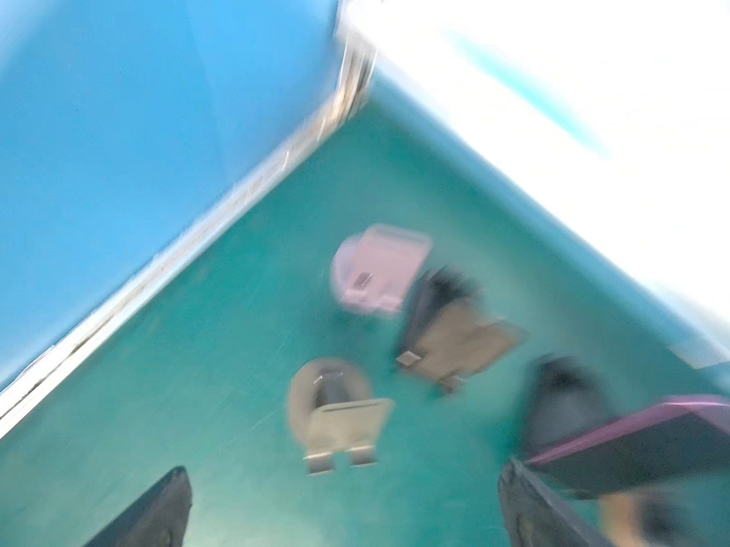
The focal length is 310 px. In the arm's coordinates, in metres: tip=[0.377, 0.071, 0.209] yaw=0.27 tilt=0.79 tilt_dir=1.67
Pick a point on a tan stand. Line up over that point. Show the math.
Tan stand: at (337, 416)
Going straight down, the gripper lands at: (302, 431)
Gap right in the image ≈ 0.021 m
Gap up in the image ≈ 0.015 m
Image right, in the arm's axes = (cos(yaw), sin(yaw)) = (cos(0.27), sin(0.27)) = (0.964, 0.267)
Image up, in the arm's axes = (-sin(yaw), cos(yaw)) = (-0.267, 0.964)
Move = gap right × image right + gap up × image up = 0.021 × (0.964, 0.267) + 0.015 × (-0.267, 0.964) = (0.016, 0.020) m
New position = tip + move = (0.377, 0.071) + (0.016, 0.020) = (0.393, 0.091) m
Length of the move = √(0.016² + 0.020²) = 0.026 m
Lined up before moving (within 0.02 m)? 0.026 ≥ 0.02, so no
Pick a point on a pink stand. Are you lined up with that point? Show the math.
Pink stand: at (377, 268)
Going straight down, the gripper lands at: (302, 431)
Gap right in the image ≈ 0.061 m
Gap up in the image ≈ 0.134 m
Image right, in the arm's axes = (cos(yaw), sin(yaw)) = (cos(0.27), sin(0.27)) = (0.964, 0.267)
Image up, in the arm's axes = (-sin(yaw), cos(yaw)) = (-0.267, 0.964)
Move = gap right × image right + gap up × image up = 0.061 × (0.964, 0.267) + 0.134 × (-0.267, 0.964) = (0.023, 0.145) m
New position = tip + move = (0.377, 0.071) + (0.023, 0.145) = (0.400, 0.216) m
Length of the move = √(0.023² + 0.145²) = 0.147 m
Lined up (within 0.02 m)? 0.147 ≥ 0.02, so no
